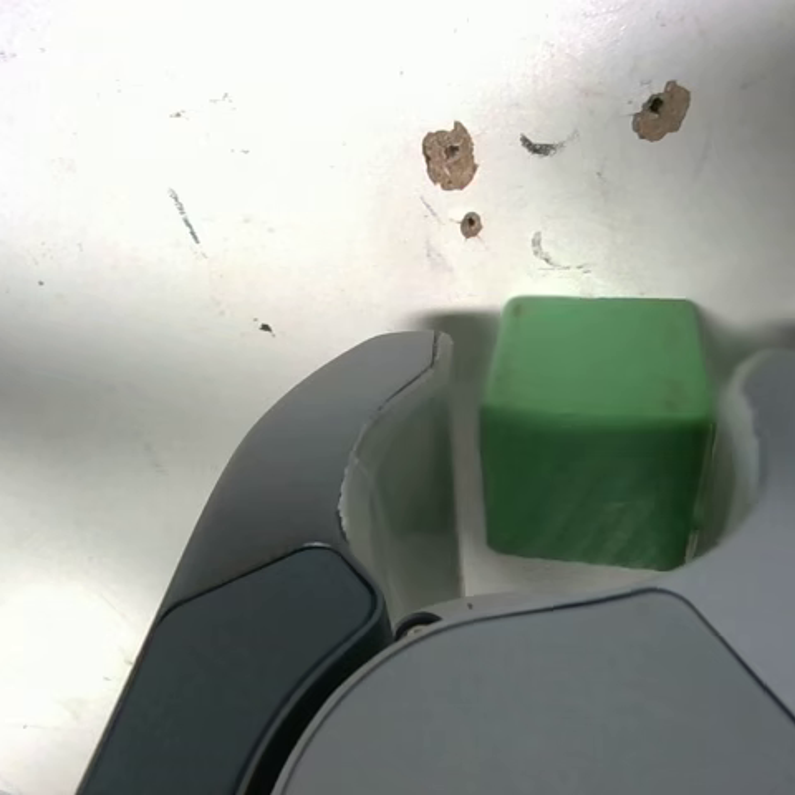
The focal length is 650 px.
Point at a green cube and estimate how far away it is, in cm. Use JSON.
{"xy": [593, 428], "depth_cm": 10.7}
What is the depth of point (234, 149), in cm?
13.5
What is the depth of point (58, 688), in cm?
33.2
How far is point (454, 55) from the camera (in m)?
0.12
